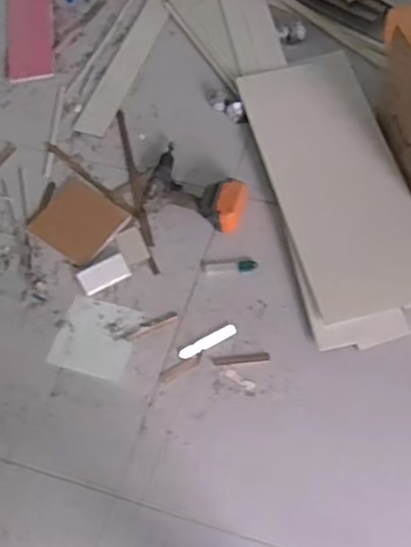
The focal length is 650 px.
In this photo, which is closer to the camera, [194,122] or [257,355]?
[257,355]

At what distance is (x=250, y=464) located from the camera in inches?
52.64

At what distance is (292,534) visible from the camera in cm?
127.5

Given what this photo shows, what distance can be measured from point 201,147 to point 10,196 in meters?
0.48

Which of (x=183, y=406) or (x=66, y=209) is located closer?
(x=183, y=406)

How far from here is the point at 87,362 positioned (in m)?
1.45

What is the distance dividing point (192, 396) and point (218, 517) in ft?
0.83

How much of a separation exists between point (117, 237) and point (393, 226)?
0.65 m

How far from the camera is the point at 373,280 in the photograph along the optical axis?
1467 mm

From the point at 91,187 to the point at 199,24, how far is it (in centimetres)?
53.2

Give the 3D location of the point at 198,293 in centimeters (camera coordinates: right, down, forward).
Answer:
(-1.4, 4.6, 148.2)

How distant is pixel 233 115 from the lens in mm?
1619

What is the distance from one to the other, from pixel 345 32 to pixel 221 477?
1.12 metres

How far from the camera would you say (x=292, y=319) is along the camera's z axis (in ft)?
4.65

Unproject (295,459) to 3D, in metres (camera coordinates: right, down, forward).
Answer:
(0.187, 0.386, 1.326)

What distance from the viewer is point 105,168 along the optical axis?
5.323 ft

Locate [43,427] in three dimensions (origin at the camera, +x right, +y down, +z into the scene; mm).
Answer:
(-346, 330, 1400)

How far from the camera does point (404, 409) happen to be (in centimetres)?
132.6

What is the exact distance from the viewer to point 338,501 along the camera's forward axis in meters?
1.28

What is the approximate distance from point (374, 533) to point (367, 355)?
1.168ft

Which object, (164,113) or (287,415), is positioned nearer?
(287,415)
